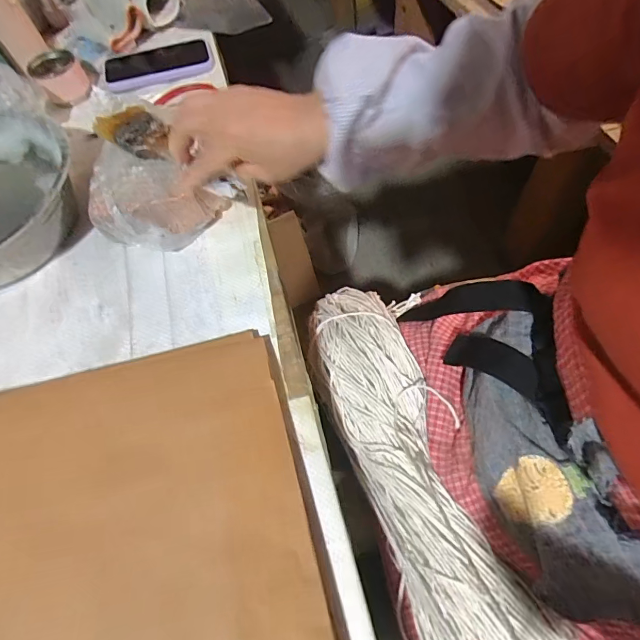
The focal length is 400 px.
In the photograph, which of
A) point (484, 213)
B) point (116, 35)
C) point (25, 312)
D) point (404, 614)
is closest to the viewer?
point (404, 614)

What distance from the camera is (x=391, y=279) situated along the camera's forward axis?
1.186 m

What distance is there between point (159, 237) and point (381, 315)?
24.7 cm

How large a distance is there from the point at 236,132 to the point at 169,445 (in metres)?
0.242

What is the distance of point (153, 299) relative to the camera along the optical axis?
1.296 feet

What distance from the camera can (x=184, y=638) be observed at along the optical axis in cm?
23.9

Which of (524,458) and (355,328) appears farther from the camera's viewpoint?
(355,328)

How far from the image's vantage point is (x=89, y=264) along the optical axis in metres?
0.428

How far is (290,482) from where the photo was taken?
0.289m

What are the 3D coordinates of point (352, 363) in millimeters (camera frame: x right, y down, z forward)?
(34, 44, 412)

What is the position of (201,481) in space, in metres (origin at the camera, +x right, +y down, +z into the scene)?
(-0.084, 0.115, 0.286)

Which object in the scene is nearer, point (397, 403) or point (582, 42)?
point (582, 42)

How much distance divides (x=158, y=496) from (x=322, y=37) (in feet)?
6.599

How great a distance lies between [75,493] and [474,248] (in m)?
1.080

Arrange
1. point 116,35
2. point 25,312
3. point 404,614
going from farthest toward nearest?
point 116,35
point 25,312
point 404,614

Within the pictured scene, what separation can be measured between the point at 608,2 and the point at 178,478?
0.405 metres

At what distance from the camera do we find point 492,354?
326 millimetres

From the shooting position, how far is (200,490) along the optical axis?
0.283 m

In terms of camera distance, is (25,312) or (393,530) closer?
(393,530)

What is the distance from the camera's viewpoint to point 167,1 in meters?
0.627

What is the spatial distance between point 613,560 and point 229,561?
23.2 centimetres

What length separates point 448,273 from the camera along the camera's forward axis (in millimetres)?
1153

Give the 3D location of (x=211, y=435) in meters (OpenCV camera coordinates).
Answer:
(-0.081, 0.087, 0.303)
